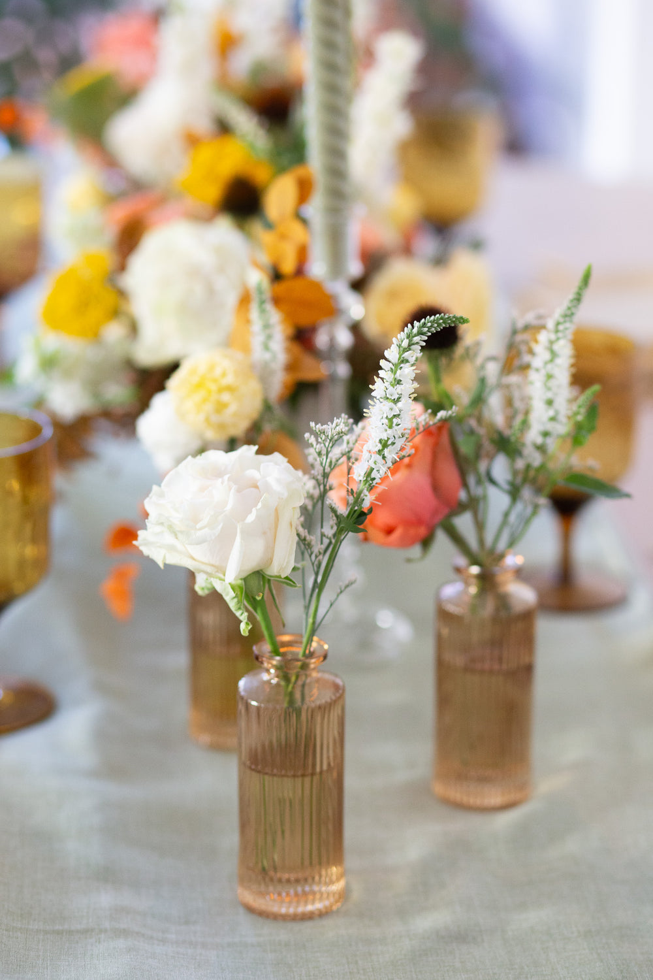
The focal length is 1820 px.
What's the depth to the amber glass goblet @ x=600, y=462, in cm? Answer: 97.2 cm
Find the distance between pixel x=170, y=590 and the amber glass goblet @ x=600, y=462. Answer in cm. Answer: 25.6 cm
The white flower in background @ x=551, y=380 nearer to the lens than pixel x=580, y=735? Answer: yes
